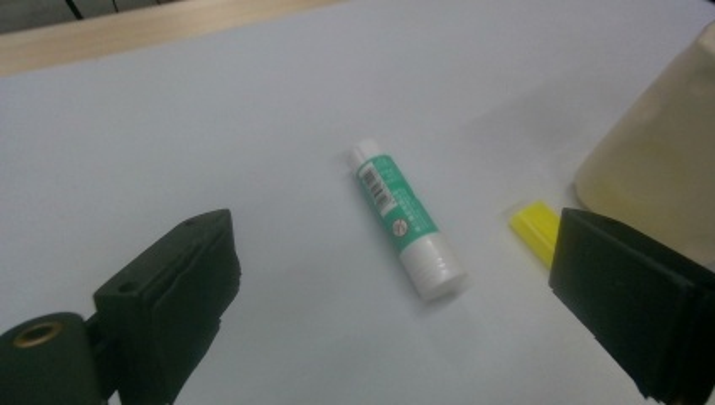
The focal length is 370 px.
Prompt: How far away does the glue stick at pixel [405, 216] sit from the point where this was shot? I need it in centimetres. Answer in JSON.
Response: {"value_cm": 19.0}

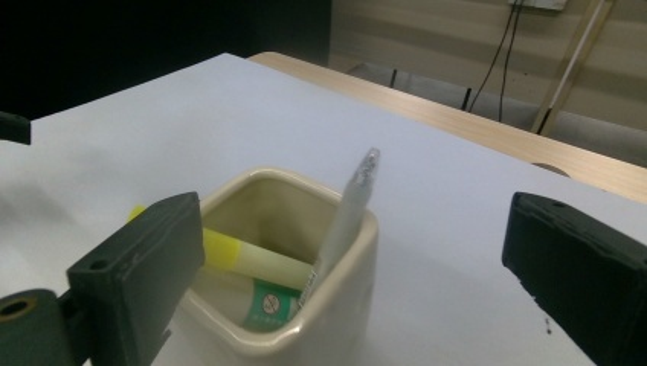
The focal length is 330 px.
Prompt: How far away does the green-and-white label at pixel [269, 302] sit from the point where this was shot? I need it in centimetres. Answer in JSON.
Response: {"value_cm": 16.0}

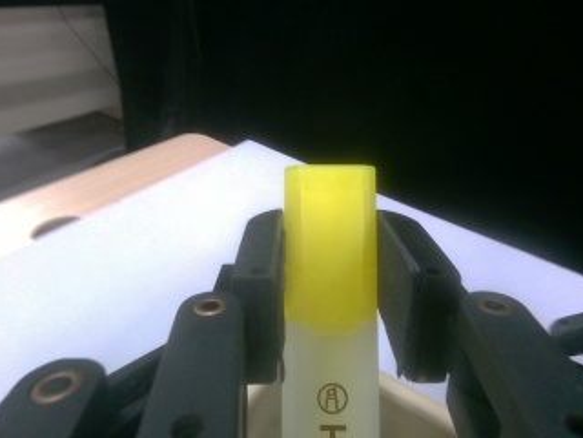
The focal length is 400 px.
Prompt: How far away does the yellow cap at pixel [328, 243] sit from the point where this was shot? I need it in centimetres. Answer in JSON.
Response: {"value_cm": 8.7}

